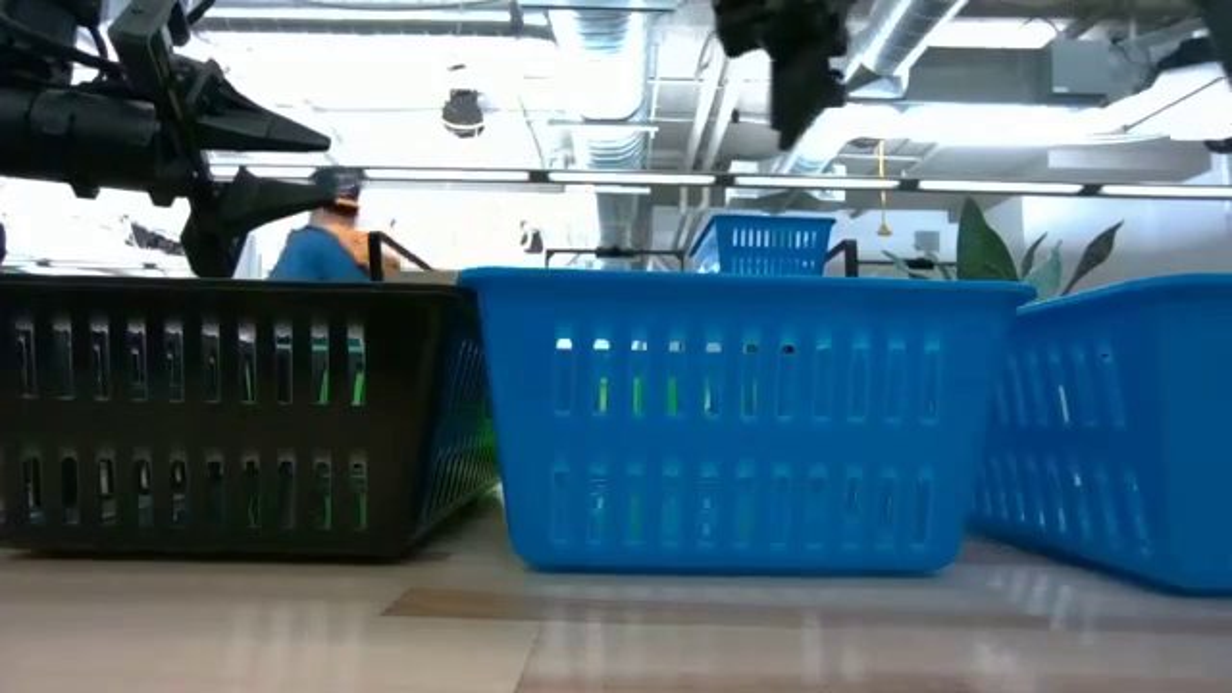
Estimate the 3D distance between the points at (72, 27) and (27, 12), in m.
0.03
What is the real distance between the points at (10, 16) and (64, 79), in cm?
4.3
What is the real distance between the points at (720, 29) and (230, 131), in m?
0.39
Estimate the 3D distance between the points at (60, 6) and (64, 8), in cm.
0.3
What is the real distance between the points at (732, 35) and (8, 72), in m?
0.51
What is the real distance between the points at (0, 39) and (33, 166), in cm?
7.2
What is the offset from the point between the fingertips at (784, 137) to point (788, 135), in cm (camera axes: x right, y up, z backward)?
0.8, 0.8, -1.8
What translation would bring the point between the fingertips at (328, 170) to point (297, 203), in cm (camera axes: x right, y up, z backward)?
-2.3, -2.2, -0.3
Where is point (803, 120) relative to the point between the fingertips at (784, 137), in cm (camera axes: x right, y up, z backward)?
2.1, 2.0, -1.6
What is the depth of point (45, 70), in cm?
39.0
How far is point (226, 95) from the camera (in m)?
0.39
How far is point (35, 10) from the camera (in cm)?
37.5
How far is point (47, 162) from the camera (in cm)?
37.2
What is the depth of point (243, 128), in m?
0.38
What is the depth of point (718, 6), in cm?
52.9
